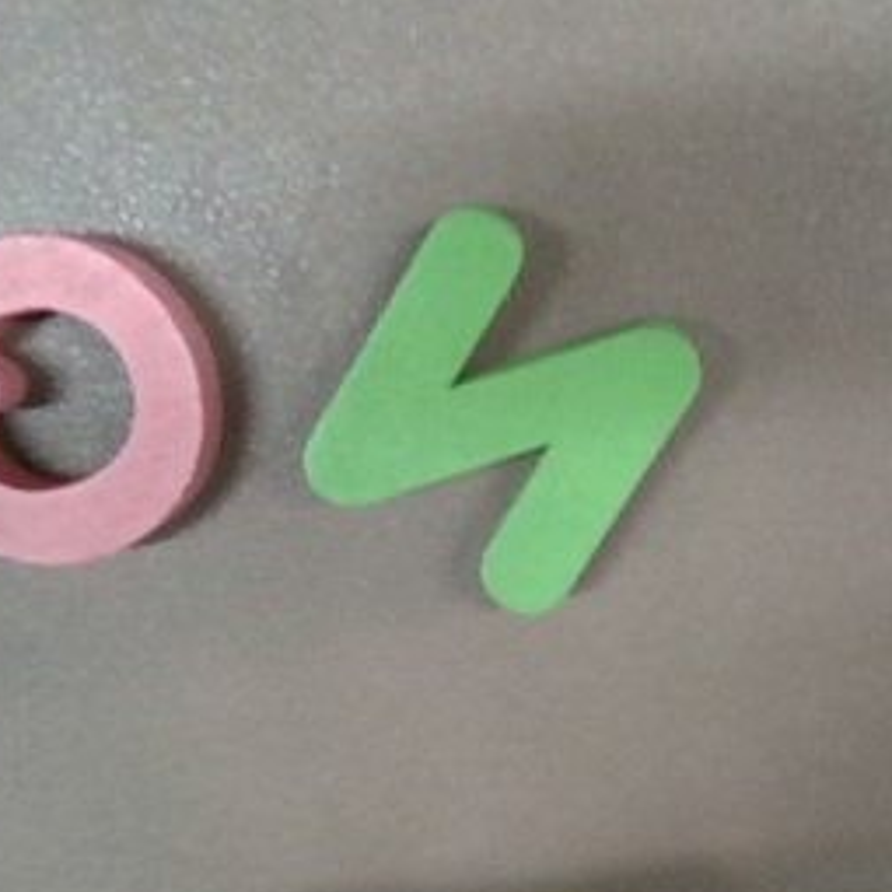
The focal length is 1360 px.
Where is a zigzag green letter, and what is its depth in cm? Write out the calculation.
Location: (599, 404)
Endpoints: (371, 330), (632, 493)
Size in the image = √((632 − 371)² + (493 − 330)²) = 308 px
True size ≈ 2.9 cm
Distance = focal length × true size ÷ size in the image = 1360 × 2.9 ÷ 308 = 12.8 cm
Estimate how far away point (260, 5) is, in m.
0.13
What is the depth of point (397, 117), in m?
0.13
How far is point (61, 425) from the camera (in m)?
0.14
